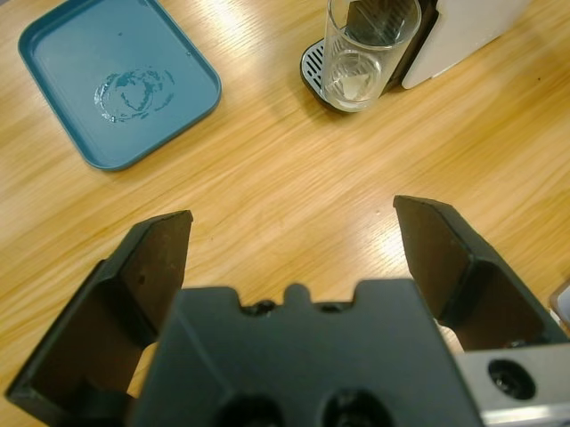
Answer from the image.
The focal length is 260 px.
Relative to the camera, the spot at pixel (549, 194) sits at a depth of 291 mm.
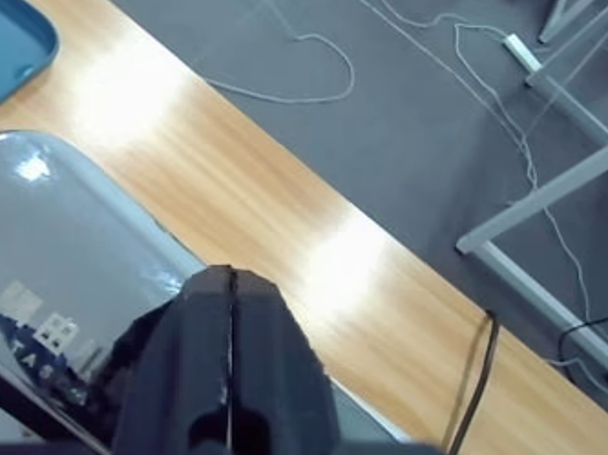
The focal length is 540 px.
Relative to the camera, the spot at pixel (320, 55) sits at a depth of 2006 mm.
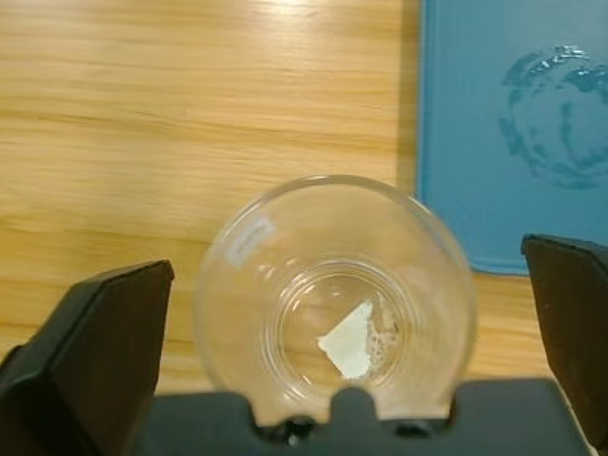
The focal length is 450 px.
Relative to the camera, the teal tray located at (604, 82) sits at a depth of 214 mm.
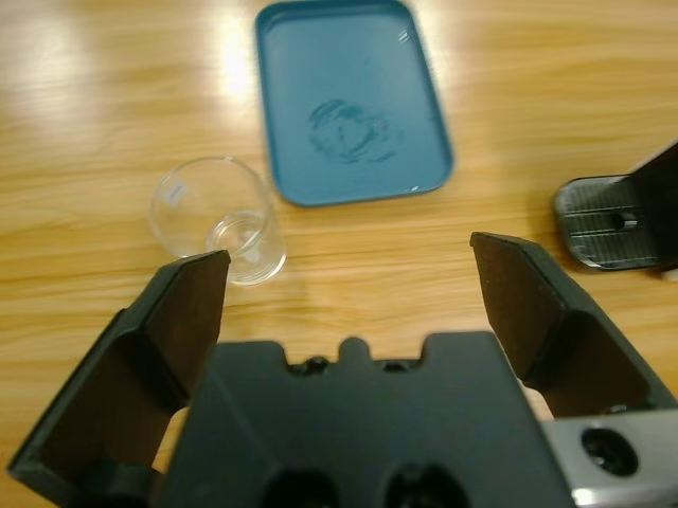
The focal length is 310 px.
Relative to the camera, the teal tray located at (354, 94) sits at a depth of 315 mm.
